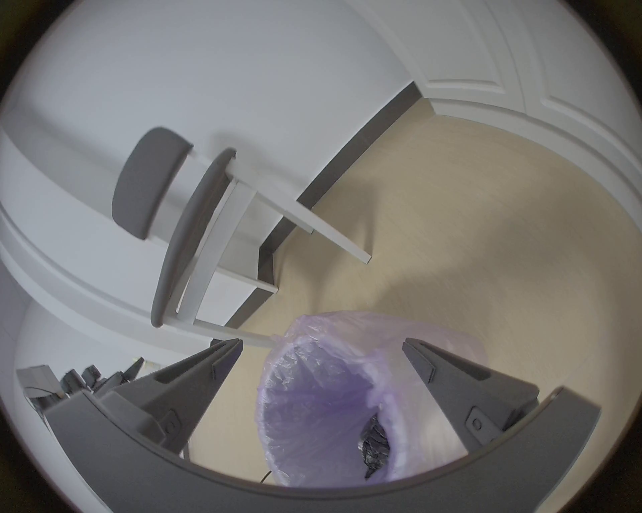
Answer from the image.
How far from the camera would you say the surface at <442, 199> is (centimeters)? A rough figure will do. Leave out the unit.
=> 38
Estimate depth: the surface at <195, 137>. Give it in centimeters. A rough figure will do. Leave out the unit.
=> 53
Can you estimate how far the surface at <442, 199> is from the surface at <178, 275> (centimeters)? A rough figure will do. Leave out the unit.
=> 63
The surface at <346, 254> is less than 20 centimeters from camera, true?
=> no
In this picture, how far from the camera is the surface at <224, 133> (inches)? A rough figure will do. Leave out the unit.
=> 22
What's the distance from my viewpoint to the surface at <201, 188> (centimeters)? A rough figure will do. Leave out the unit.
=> 23
